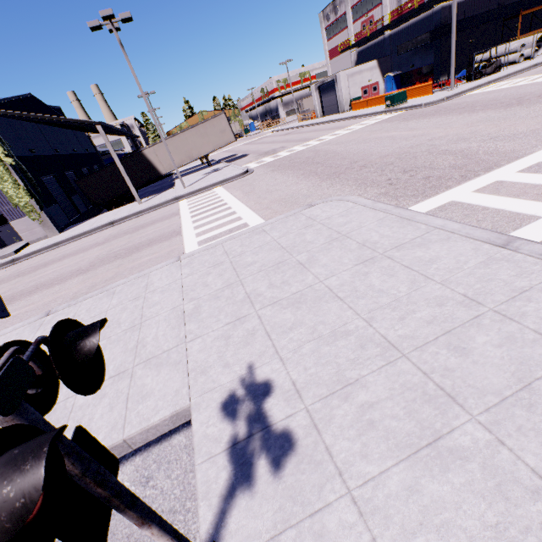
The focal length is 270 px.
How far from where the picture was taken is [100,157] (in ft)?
121

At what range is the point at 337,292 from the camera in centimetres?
438

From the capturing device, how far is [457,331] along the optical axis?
10.3 ft

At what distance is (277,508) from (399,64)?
4874cm

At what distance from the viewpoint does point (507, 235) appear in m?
4.68

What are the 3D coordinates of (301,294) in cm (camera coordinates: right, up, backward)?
(51, -40, -463)

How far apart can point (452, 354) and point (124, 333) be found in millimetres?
5284

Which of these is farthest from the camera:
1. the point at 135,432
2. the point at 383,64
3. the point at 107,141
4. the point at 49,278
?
the point at 383,64

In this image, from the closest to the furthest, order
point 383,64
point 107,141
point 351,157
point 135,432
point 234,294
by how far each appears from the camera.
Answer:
point 135,432 < point 234,294 < point 351,157 < point 107,141 < point 383,64

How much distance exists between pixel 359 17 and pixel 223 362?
54.1 meters

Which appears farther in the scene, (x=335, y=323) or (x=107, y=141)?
(x=107, y=141)

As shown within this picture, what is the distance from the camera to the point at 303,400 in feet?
9.68

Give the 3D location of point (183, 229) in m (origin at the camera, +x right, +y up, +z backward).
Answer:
(-3.68, 1.73, -11.38)

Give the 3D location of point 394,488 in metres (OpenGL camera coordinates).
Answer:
(0.96, -1.69, -2.11)

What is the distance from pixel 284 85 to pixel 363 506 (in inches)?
3459

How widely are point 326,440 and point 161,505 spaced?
197 centimetres

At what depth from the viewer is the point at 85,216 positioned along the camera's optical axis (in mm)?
24625

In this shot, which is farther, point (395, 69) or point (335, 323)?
point (395, 69)

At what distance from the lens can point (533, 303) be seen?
3148 millimetres

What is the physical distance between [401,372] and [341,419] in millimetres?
835

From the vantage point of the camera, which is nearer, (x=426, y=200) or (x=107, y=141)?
(x=426, y=200)

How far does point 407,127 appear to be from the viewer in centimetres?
1631

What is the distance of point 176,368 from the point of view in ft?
13.0
